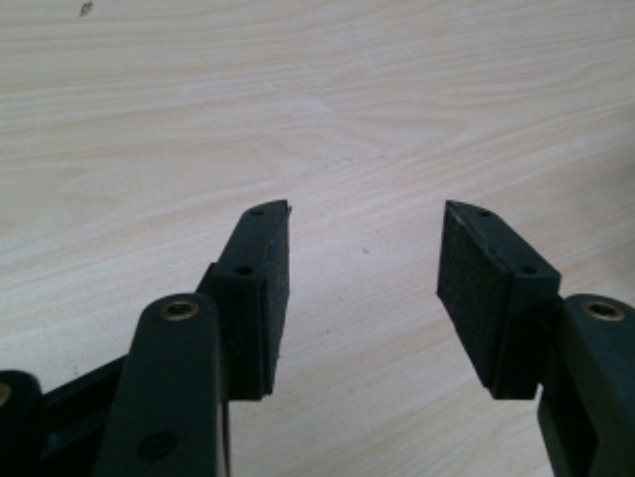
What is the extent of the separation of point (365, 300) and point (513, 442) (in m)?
0.082

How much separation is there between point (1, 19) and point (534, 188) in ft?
1.027

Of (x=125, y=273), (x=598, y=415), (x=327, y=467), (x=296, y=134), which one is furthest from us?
(x=296, y=134)

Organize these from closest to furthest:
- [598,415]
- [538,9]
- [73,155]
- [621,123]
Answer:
[598,415] < [73,155] < [621,123] < [538,9]

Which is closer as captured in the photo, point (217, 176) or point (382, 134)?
point (217, 176)

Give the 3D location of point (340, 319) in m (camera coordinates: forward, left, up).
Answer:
(0.193, -0.010, -0.035)

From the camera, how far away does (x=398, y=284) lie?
207mm

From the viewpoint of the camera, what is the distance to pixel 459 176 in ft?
0.821

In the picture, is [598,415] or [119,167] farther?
[119,167]

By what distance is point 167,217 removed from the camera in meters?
0.206

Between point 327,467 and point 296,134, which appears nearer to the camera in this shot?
point 327,467

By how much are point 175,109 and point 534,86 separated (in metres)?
0.240

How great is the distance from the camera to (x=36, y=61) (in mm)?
243

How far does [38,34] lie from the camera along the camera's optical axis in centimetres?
25.5

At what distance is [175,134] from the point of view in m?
0.232

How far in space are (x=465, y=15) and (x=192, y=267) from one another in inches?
11.46

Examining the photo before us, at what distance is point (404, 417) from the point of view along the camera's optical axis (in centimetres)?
17.5

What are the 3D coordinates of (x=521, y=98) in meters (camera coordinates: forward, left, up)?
(0.299, -0.138, 0.094)

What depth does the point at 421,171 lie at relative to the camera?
24.7 centimetres

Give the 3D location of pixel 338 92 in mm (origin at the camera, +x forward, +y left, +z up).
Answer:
(271, -13, 87)

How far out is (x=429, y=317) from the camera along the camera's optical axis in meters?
0.200

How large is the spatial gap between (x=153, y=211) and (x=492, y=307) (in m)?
0.165

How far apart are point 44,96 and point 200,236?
4.48 inches
